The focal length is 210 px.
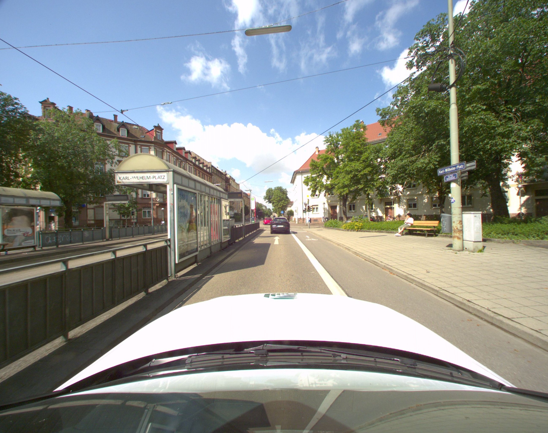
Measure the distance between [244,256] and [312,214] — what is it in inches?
1304

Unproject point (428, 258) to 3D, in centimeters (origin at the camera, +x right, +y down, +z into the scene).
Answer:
(467, 133, 637)

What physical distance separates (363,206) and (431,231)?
25089mm

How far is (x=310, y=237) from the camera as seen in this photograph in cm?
1501

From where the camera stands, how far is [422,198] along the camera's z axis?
97.0ft

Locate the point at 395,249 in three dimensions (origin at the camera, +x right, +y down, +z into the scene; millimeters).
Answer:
(4661, 1346, 8162)

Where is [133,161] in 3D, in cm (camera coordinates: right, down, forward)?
(-351, -129, 498)

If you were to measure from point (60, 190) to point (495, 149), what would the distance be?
28964mm

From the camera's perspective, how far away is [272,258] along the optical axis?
746 cm

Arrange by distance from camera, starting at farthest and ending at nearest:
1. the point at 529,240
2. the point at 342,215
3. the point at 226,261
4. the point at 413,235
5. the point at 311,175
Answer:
the point at 311,175 → the point at 342,215 → the point at 413,235 → the point at 529,240 → the point at 226,261

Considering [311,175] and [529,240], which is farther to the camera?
[311,175]

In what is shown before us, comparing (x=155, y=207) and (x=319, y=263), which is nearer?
(x=319, y=263)

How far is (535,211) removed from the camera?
20764 millimetres

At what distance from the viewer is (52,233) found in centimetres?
1099

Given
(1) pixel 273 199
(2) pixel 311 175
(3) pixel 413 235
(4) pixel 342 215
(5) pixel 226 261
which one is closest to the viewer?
(5) pixel 226 261

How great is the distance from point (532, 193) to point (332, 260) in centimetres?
2813

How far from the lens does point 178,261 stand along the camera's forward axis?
493 cm

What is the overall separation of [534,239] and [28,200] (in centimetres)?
2071

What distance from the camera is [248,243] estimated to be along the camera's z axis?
1217 centimetres

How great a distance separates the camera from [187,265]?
5.58 meters

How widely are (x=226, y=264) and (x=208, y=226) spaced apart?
64.9 inches

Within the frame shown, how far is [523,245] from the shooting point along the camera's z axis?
7289 millimetres
